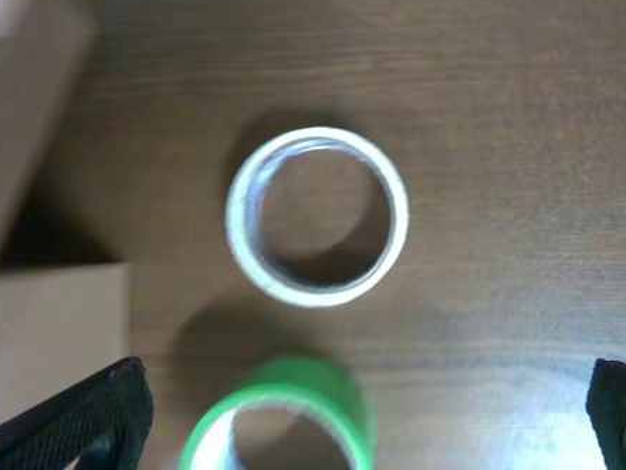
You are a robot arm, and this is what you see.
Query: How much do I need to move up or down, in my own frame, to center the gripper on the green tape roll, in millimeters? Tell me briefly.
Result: 96 millimetres down.
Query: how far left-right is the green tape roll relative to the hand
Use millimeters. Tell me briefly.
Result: Probably 34 millimetres to the left.
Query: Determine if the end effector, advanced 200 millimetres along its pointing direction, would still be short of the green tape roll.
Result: No.
